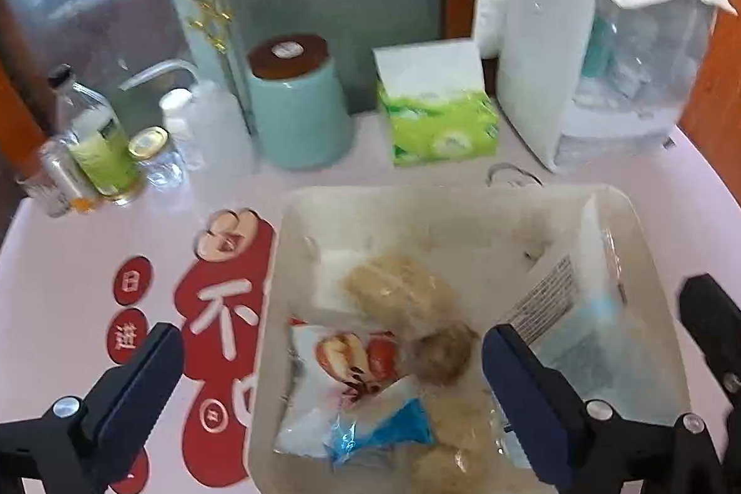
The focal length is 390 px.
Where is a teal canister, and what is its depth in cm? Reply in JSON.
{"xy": [298, 98], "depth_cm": 36.4}
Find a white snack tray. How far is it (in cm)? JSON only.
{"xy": [475, 237], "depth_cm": 33.4}
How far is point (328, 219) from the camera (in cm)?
33.0
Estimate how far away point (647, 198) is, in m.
0.356
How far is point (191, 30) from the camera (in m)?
0.392
